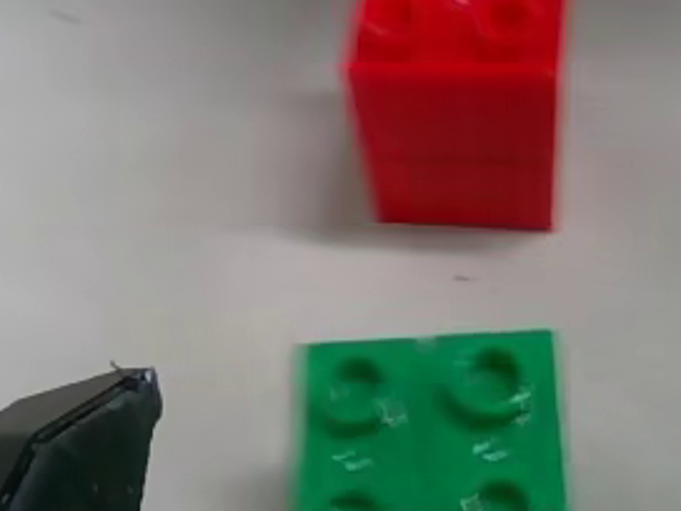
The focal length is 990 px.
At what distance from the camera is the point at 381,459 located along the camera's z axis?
4.24 inches

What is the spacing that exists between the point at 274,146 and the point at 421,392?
7.0 centimetres

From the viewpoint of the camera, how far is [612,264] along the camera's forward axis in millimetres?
148

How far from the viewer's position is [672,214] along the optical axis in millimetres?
151

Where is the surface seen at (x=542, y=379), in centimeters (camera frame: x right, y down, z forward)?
(2.3, 1.4, 11.0)

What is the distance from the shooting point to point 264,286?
0.507ft

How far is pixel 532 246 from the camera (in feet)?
0.499

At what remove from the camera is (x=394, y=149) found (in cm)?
14.4

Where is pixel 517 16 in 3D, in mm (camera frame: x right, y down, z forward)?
(24, -32, 134)

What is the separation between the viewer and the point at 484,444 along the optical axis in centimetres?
10.7

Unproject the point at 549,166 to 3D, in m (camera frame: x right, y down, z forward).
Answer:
(0.030, -0.013, 0.141)

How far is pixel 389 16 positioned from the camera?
140mm

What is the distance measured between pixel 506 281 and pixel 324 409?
0.049 meters

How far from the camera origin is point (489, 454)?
0.106m
